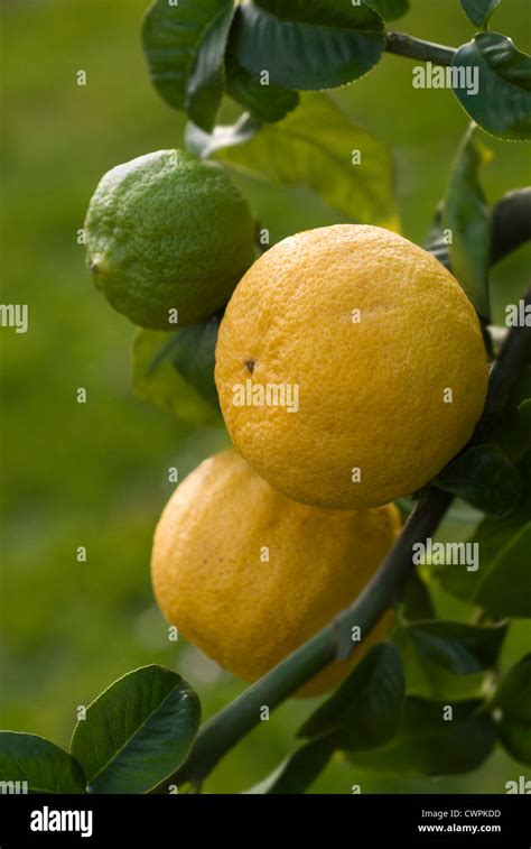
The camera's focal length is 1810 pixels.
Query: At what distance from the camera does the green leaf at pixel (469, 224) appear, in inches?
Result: 26.7
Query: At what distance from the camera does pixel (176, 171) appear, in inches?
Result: 24.9
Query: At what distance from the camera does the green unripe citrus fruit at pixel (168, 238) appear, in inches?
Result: 24.6
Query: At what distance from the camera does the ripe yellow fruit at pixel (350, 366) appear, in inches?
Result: 22.7
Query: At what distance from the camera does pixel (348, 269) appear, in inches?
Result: 23.0
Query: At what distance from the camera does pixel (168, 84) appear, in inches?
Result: 26.2
